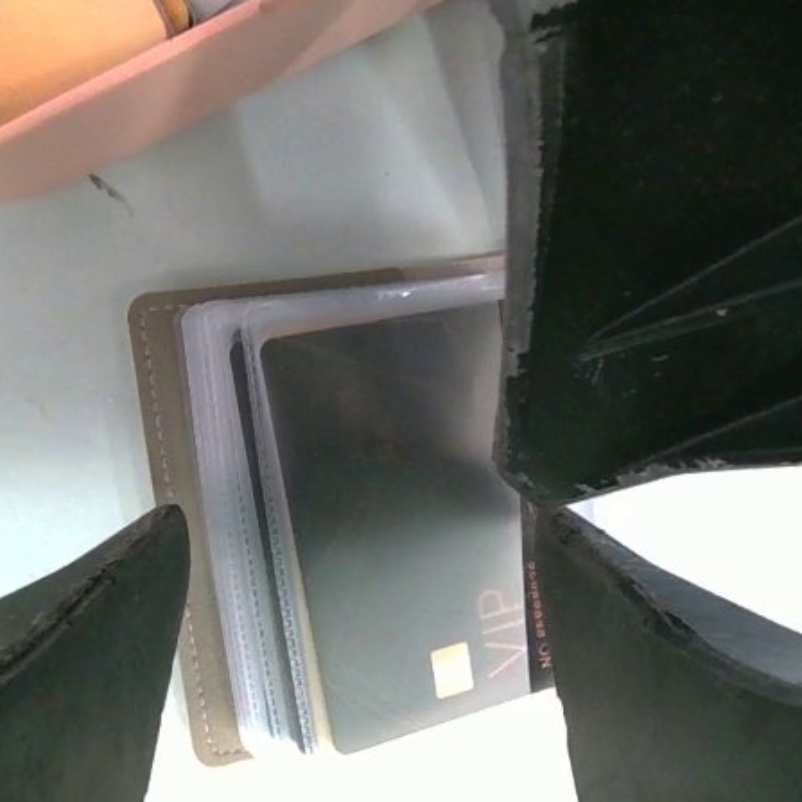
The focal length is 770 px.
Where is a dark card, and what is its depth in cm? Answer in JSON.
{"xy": [383, 386], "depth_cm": 15.0}
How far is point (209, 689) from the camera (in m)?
0.17
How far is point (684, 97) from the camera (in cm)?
7.2
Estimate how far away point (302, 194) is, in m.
0.17
